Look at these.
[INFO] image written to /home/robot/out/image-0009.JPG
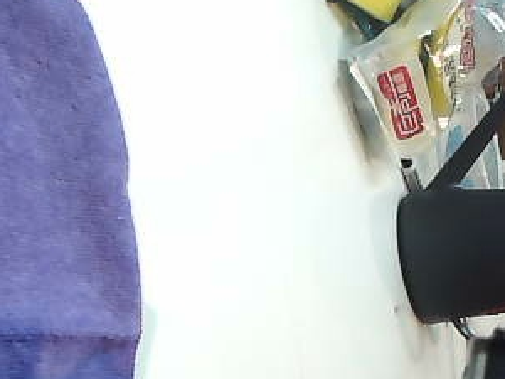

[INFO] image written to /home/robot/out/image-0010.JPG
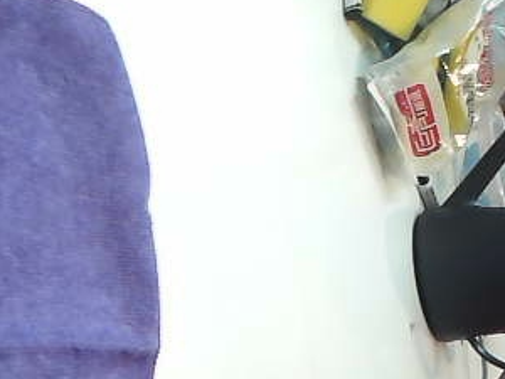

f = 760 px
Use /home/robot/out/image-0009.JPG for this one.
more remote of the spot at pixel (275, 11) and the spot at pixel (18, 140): The spot at pixel (275, 11)
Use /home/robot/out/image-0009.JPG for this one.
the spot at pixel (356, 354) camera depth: 62 cm
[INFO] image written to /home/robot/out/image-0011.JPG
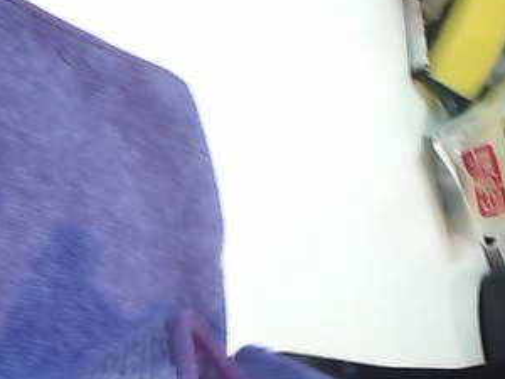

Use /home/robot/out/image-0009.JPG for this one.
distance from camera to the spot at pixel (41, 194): 32 cm
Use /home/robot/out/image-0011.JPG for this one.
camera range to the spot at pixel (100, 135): 33 cm
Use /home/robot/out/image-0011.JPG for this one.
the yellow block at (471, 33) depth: 74 cm
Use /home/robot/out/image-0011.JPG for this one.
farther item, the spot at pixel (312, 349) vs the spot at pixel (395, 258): The spot at pixel (395, 258)
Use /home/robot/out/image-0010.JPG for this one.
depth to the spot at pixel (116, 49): 36 cm
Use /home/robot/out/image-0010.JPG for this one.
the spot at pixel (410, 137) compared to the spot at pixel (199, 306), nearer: The spot at pixel (199, 306)
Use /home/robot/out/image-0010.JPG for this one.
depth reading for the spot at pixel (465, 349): 93 cm
